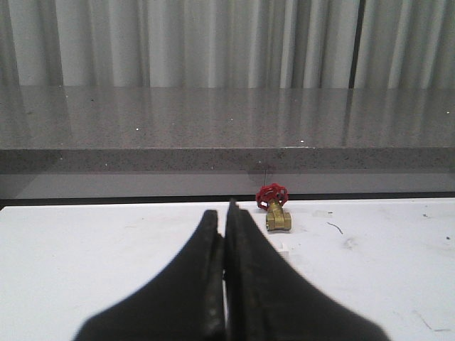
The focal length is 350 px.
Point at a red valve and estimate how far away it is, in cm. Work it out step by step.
Pixel: (277, 192)
Edge pixels: (256, 200), (287, 191)
Span in the image = √((287 − 256)² + (200 − 191)²) = 32 px
Real span ≈ 5.0 cm
Depth = focal length × real span / span in the image = 350 × 5.0 / 32 = 54.7 cm
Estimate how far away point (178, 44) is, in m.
1.128
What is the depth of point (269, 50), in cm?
115.4
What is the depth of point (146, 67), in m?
1.158
